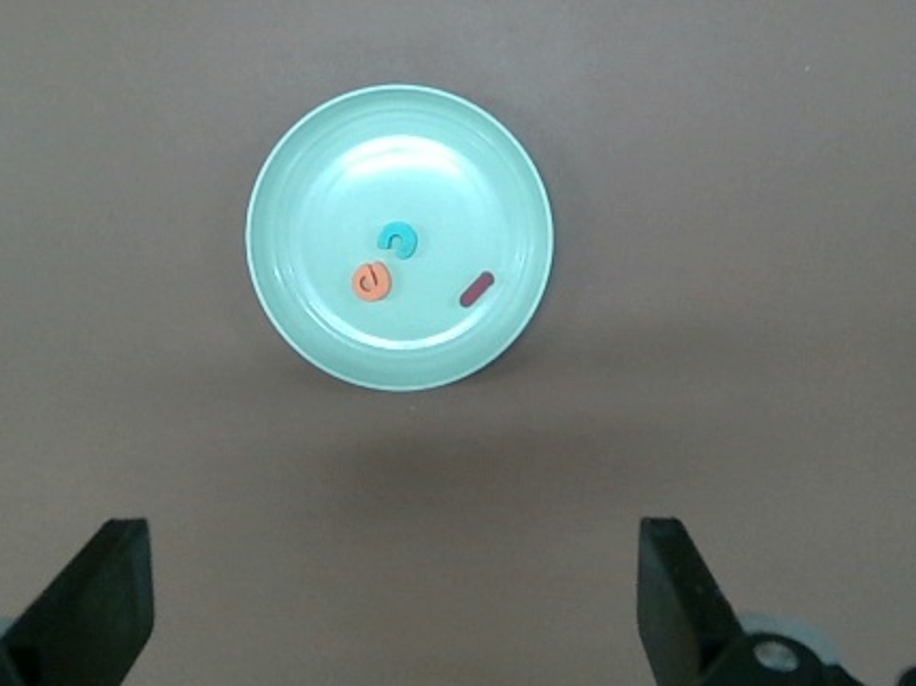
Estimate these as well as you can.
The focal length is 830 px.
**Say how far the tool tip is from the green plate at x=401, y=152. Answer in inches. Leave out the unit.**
15.6

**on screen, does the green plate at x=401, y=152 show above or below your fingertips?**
above

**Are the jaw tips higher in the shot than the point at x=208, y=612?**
yes

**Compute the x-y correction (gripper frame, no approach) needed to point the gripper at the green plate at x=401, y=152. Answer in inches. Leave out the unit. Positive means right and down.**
[-0.9, -3.0]

